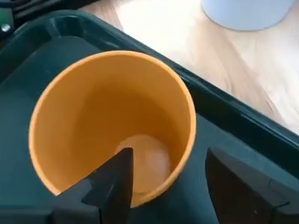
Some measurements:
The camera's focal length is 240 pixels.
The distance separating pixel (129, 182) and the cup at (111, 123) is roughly 87 mm.
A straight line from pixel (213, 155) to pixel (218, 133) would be 127 mm long.
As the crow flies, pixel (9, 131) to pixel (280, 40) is 293 mm.
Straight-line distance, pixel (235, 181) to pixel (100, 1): 297 mm.
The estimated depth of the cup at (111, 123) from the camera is 175 mm.
